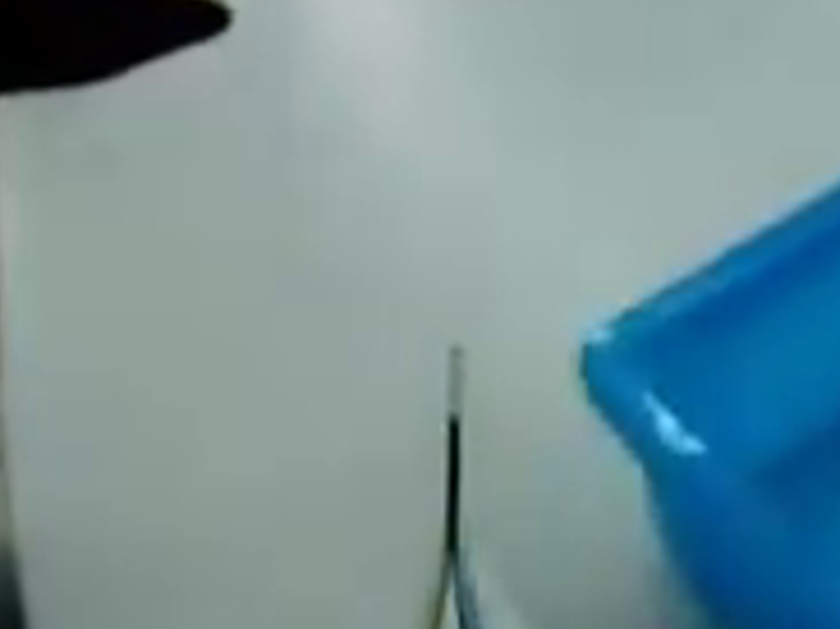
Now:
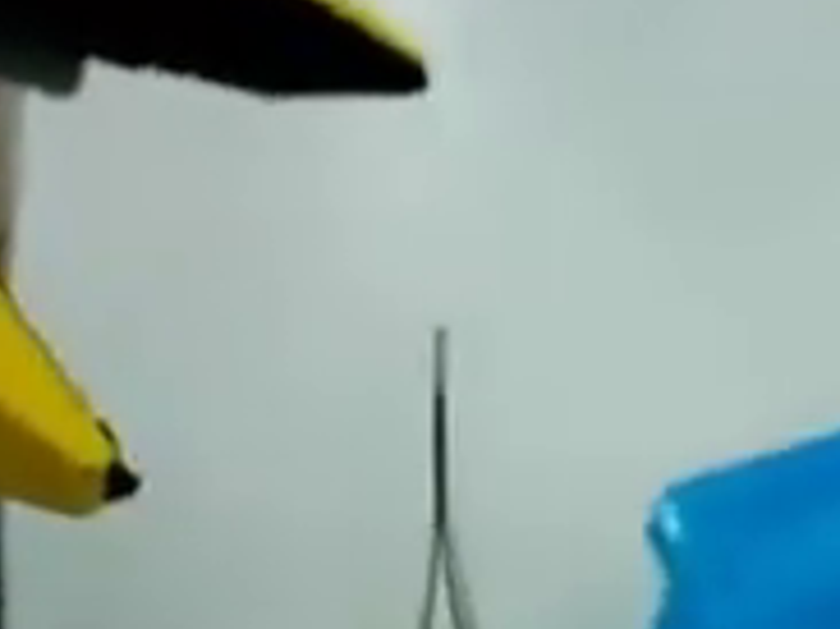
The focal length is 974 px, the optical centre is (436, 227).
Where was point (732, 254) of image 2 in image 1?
[685, 111]
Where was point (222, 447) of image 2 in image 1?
[215, 453]
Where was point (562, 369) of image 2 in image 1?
[531, 274]
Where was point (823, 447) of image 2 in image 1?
[763, 247]
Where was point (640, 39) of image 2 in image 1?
out of view
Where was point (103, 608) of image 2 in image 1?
out of view
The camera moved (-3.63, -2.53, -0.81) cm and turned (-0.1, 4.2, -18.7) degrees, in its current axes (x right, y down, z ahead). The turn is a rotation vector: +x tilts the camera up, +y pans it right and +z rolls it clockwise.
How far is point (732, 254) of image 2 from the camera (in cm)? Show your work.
In image 1: (685, 111)
Lens distortion: too large to triangulate
Depth by eye ≈ 34.2 cm
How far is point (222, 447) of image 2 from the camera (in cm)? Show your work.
In image 1: (215, 453)
Lens distortion: too large to triangulate
Depth by eye ≈ 25.9 cm
